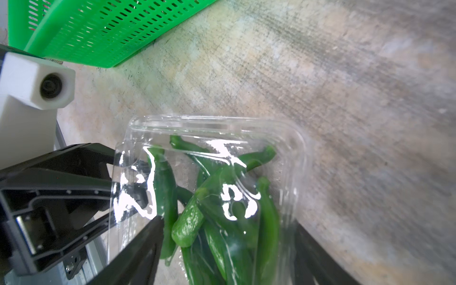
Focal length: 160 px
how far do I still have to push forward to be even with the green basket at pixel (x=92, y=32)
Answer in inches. 5.0
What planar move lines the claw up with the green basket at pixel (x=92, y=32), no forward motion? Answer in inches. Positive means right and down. (-5.3, -4.1)
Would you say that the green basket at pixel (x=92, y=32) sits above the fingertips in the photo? yes
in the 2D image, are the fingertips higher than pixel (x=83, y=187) no
